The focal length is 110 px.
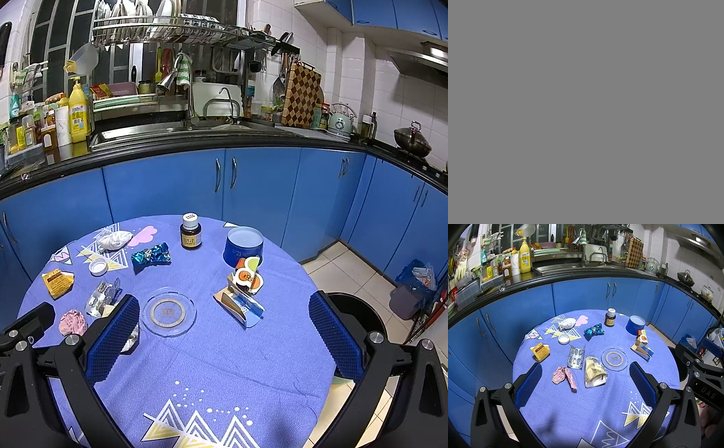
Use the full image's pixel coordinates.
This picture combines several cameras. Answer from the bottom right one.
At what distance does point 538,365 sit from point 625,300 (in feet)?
2.76

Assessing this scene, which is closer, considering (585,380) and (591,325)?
(585,380)

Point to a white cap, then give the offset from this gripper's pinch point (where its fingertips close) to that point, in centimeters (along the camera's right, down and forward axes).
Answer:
(564,338), offset (-7.3, -2.1, 23.1)

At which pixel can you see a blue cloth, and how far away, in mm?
(589,410), 200 mm

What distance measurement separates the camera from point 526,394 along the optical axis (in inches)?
2.74

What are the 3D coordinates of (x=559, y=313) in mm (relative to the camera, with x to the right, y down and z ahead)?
(-139, -115, 555)

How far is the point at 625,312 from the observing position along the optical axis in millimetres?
888

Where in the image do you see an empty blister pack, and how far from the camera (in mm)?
[576,357], 306 mm

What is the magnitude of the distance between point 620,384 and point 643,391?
0.656ft

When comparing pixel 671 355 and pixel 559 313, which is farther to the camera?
pixel 559 313

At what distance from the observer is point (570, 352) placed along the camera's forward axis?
314 mm

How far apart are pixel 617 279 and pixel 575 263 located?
0.54 m

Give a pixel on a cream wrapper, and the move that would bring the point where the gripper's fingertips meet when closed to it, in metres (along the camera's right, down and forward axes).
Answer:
[593,372], offset (0.021, 0.058, 0.121)

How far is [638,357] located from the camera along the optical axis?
31.9cm

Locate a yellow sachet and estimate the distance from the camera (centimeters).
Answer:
[540,352], 28.4 centimeters

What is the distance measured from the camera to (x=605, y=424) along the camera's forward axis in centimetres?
17.2

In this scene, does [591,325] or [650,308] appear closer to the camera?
[591,325]

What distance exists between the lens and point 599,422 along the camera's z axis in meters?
0.18

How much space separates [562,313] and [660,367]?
1.715 ft

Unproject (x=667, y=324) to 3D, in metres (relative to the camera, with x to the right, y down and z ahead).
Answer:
(1.201, -0.157, 1.205)

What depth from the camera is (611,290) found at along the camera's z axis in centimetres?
64.6

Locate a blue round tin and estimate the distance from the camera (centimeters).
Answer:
(635, 326), 38.1 centimeters

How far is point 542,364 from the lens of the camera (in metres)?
0.29
